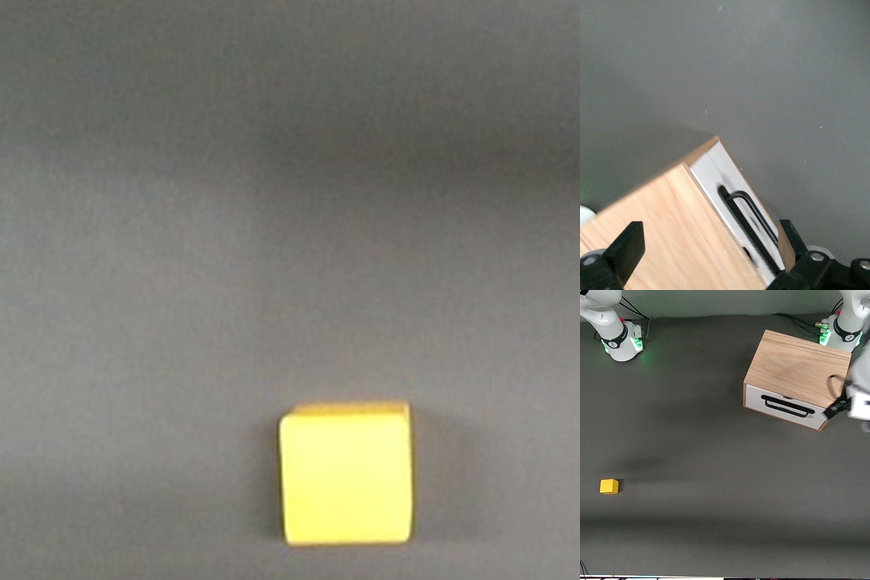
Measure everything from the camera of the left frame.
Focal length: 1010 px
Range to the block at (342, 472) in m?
0.389
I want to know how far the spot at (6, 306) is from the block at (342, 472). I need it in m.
0.172
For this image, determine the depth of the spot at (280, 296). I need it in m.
0.445
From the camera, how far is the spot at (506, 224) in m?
0.432
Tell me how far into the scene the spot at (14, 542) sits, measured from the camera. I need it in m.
0.459
